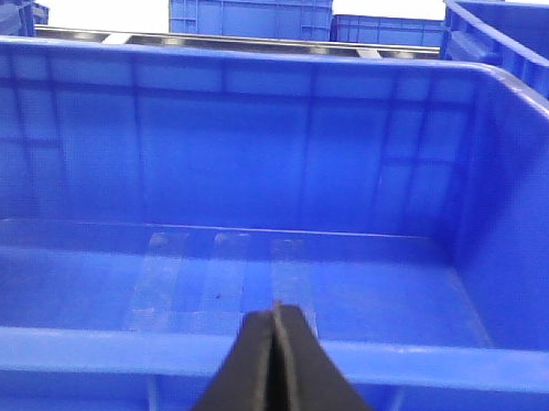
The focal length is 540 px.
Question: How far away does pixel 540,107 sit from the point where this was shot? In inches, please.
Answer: 14 in, roughly.

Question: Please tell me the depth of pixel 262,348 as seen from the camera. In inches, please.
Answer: About 4 in.

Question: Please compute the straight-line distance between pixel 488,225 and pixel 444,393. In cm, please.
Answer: Looks like 27 cm.

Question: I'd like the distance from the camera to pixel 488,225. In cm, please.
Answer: About 40 cm from the camera.

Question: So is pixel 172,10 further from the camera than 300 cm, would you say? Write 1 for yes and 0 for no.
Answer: 0

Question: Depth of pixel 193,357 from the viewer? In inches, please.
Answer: Approximately 6 in.

